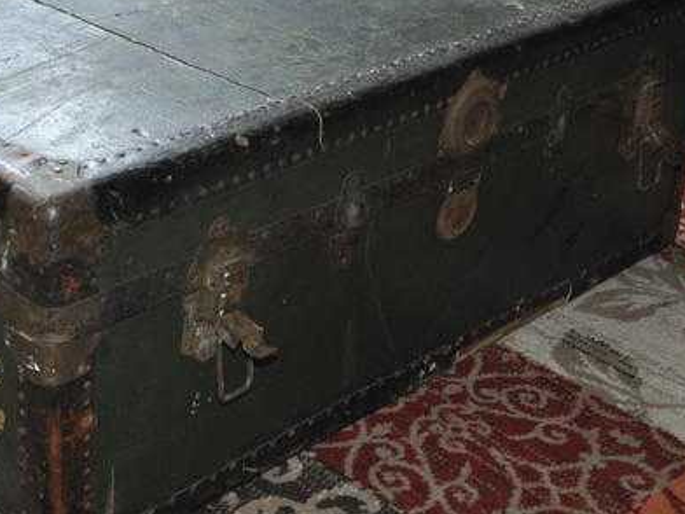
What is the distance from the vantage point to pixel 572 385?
1.63m

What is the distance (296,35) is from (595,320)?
0.59 metres

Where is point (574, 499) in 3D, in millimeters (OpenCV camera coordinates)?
(233, 244, 1443)

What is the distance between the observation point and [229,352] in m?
1.30

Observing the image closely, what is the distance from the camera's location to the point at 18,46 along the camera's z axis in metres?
1.37

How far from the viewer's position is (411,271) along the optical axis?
147 cm

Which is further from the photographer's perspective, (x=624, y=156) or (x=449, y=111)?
(x=624, y=156)

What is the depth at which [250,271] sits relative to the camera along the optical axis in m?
1.28

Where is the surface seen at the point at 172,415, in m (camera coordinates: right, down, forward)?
(-0.16, 0.15, 1.28)

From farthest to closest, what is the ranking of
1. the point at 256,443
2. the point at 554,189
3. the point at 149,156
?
the point at 554,189, the point at 256,443, the point at 149,156

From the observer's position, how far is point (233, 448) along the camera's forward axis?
1369 millimetres

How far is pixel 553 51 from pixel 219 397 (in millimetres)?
532

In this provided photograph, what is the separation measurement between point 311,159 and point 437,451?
0.38 metres

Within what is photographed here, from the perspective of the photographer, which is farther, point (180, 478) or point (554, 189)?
point (554, 189)

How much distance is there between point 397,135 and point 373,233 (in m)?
0.10

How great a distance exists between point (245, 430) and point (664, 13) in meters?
0.73

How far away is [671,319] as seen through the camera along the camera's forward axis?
1790 millimetres

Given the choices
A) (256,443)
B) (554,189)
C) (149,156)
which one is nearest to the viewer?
(149,156)

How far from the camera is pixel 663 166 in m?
1.84

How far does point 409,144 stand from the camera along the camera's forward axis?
138 cm

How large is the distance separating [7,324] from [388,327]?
46cm

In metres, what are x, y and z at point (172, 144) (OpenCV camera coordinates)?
(-0.15, -0.10, 1.18)
